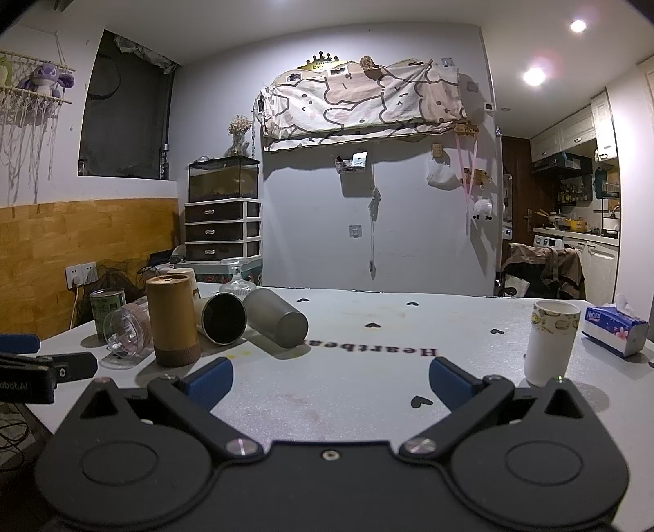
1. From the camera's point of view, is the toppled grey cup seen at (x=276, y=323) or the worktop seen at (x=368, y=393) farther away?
toppled grey cup
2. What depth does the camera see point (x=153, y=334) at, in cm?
36.4
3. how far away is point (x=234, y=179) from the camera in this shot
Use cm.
123.4
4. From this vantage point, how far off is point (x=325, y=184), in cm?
132.5
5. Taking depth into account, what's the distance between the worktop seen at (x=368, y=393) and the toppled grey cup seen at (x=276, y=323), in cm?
16.8
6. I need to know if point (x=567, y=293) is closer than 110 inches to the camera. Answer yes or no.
yes
